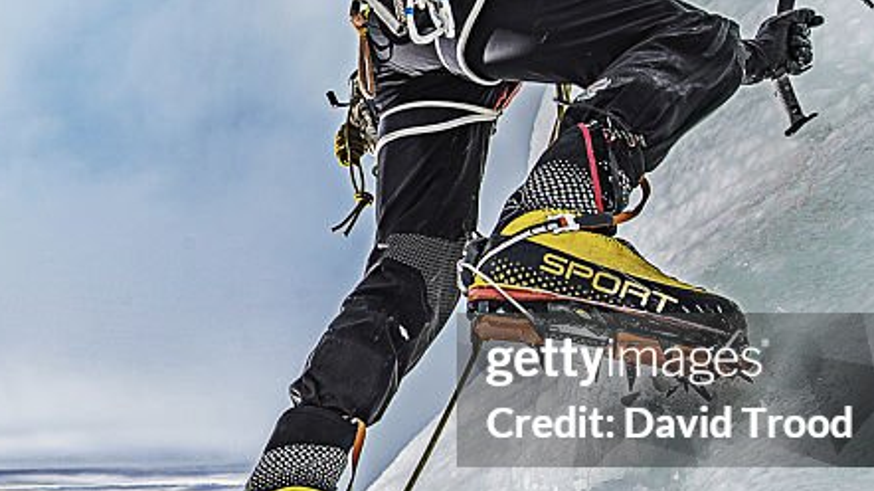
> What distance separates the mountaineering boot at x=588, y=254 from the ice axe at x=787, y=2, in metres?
0.91
